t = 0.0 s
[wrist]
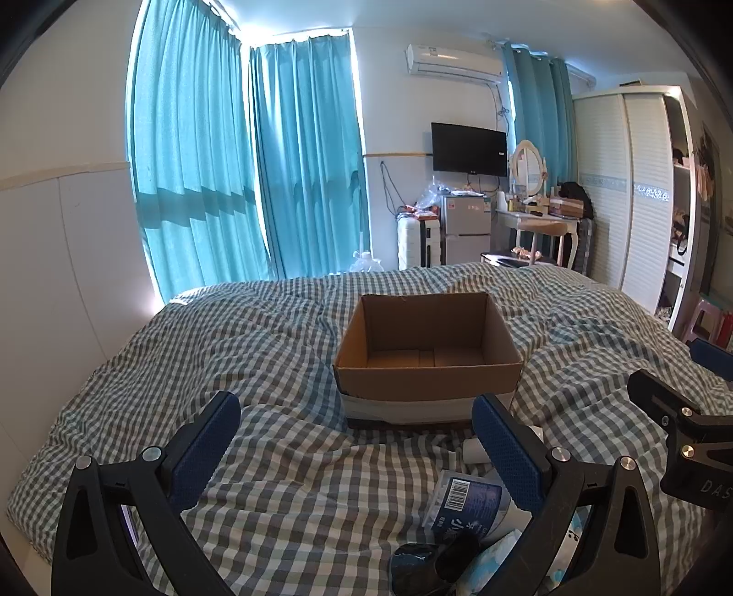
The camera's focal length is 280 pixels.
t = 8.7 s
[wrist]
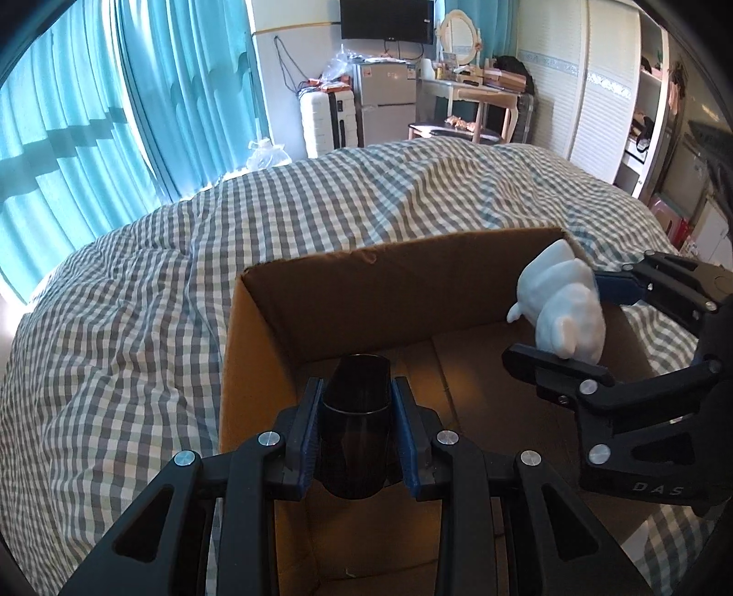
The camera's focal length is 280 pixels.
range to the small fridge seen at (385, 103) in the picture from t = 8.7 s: 141 centimetres.
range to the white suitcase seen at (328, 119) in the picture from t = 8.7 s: 137 centimetres.
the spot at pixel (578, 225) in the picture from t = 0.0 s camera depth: 189 centimetres.
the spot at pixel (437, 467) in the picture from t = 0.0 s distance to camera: 28 centimetres.
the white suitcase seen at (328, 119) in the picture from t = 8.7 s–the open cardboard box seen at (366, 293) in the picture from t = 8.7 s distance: 165 centimetres.
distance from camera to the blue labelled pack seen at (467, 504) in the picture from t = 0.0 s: 18 centimetres.
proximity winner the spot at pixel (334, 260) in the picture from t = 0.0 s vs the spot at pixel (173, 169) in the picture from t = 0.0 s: The spot at pixel (173, 169) in the picture from t = 0.0 s.
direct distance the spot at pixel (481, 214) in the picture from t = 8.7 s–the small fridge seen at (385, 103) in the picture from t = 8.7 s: 162 centimetres.
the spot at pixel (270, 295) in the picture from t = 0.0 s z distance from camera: 75 centimetres.
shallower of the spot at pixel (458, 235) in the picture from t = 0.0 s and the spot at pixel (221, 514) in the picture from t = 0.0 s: The spot at pixel (221, 514) in the picture from t = 0.0 s.
